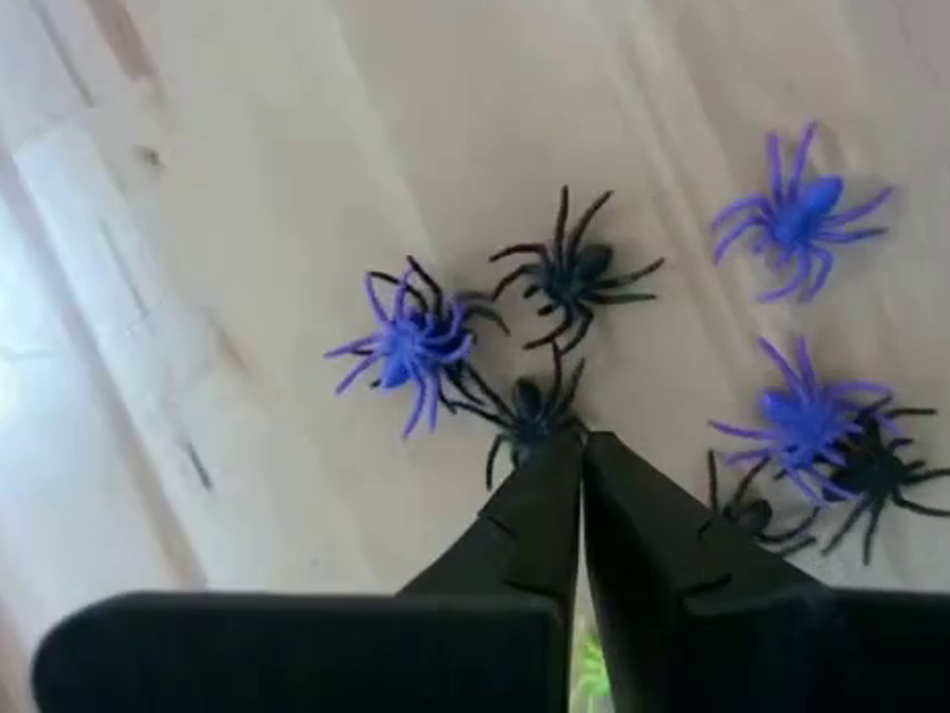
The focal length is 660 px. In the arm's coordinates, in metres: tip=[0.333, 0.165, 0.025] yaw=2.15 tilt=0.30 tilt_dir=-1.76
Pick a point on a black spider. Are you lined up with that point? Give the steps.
Black spider: pixel (524, 411)
Where the gripper would land: (604, 420)
Offset right in the picture ≈ -0.017 m
Offset up in the picture ≈ 0.002 m
Picture right, in the arm's axes = (cos(yaw), sin(yaw)) = (cos(2.15), sin(2.15)) = (-0.547, 0.837)
Picture up, in the arm's axes = (-sin(yaw), cos(yaw)) = (-0.837, -0.547)
Move = offset right × picture right + offset up × picture up = -0.017 × (-0.547, 0.837) + 0.002 × (-0.837, -0.547) = (0.008, -0.015) m
New position = tip + move = (0.333, 0.165) + (0.008, -0.015) = (0.341, 0.150) m
Length of the move = √(0.008² + (-0.015)²) = 0.017 m
Lined up (within 0.02 m)? 0.017 < 0.02, so yes
